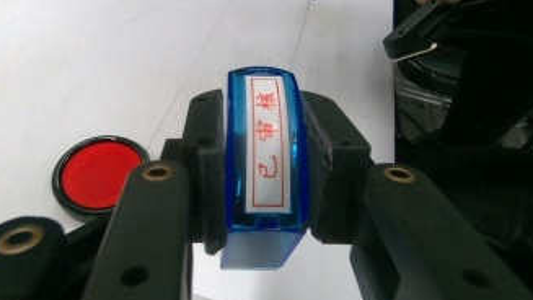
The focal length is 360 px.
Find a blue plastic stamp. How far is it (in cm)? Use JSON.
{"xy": [266, 175], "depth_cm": 8.3}
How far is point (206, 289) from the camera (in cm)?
22.3
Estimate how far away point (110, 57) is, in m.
0.339
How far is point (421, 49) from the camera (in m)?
0.240
